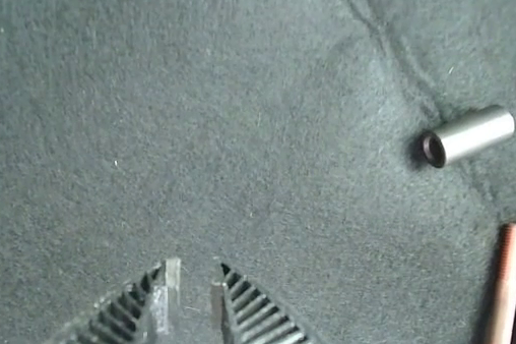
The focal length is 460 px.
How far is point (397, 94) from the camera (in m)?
0.197
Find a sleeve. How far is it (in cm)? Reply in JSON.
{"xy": [468, 137], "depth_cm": 18.8}
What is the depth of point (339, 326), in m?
0.213
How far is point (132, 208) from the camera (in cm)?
19.6
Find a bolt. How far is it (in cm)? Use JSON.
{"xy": [504, 300], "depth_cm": 21.1}
